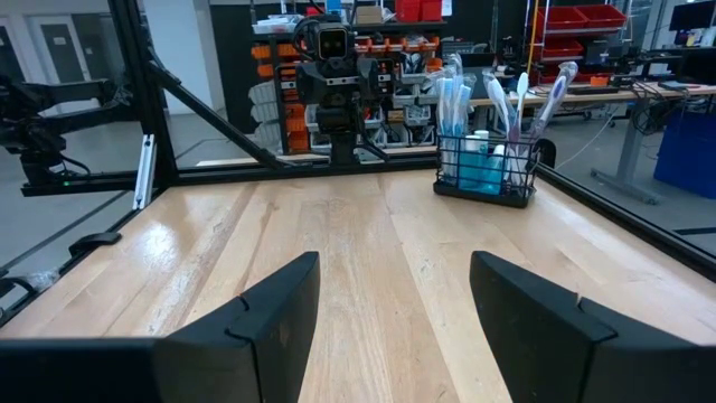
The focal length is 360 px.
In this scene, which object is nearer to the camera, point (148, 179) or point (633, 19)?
point (148, 179)

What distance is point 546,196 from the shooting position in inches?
23.29

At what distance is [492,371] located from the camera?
281 mm

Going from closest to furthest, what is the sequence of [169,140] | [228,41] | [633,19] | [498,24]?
[169,140]
[228,41]
[498,24]
[633,19]

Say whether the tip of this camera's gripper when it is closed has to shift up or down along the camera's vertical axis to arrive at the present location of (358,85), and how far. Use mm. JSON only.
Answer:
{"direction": "up", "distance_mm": 207}

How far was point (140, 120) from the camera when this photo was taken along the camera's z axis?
26.63 inches

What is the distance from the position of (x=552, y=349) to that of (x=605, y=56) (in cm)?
598.9

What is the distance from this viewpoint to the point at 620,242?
44.6 centimetres

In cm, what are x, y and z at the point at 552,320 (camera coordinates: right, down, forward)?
(3.6, 2.2, 6.7)

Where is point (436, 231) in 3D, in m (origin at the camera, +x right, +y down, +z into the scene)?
(0.108, 0.040, 0.502)

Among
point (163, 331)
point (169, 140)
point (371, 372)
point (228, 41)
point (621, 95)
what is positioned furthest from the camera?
point (228, 41)

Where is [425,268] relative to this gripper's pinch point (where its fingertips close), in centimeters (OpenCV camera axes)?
(6.6, 5.8, 31.0)

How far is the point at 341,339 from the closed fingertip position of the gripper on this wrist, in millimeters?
237

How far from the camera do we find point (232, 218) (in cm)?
57.6

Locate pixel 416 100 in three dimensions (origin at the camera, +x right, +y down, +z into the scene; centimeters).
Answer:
(37.6, -67.6, 237.1)

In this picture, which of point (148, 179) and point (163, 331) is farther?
point (148, 179)

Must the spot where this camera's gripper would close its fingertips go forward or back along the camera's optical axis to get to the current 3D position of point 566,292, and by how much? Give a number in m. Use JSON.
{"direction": "back", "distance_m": 0.034}

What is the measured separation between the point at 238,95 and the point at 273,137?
155.8 centimetres

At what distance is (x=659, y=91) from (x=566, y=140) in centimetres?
171.9

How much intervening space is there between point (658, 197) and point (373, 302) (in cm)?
312.9

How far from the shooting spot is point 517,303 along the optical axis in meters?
0.079

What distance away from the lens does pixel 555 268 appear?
0.405 meters

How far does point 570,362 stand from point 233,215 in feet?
1.891

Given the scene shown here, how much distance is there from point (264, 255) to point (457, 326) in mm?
256

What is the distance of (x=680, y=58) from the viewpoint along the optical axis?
3.921 metres

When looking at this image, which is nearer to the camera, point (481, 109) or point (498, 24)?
point (481, 109)

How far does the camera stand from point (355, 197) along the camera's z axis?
63.2cm
